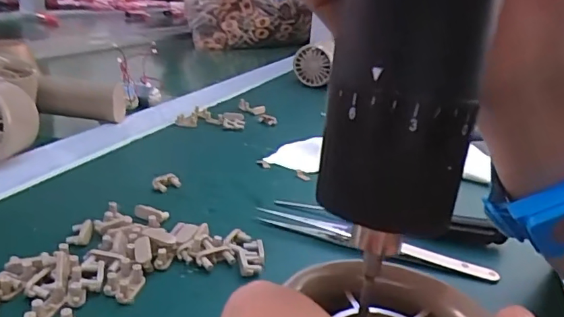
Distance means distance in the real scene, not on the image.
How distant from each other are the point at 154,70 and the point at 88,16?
12.52 inches

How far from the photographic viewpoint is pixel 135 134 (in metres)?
0.408

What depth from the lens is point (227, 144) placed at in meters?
0.410

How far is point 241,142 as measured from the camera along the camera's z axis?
0.414 meters

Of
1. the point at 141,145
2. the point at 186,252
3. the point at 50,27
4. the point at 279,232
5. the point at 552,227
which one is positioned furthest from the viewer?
the point at 50,27

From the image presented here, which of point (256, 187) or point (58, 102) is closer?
point (256, 187)

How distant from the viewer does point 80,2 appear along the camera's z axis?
1.313 metres

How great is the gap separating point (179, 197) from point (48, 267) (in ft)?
0.337

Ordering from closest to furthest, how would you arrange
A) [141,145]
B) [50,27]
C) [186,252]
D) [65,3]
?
[186,252]
[141,145]
[50,27]
[65,3]

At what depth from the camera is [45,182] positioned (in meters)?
0.304

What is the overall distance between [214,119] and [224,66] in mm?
543

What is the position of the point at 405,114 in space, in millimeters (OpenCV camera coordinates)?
(26, -9, 104)

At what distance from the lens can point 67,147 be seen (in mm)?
363

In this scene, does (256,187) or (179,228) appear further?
(256,187)

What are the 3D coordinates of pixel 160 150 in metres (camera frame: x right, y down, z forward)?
(-0.092, -0.006, 0.376)

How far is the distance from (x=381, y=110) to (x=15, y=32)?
1090 mm

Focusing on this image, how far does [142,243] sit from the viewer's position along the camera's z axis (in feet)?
0.773

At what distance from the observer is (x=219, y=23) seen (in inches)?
37.17

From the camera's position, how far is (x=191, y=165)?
1.159 feet

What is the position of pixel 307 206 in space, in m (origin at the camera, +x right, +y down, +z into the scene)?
(0.016, 0.029, 0.309)

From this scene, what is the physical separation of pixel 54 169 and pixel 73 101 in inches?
4.35

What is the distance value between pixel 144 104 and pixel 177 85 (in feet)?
2.024

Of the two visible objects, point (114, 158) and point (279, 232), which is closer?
point (279, 232)
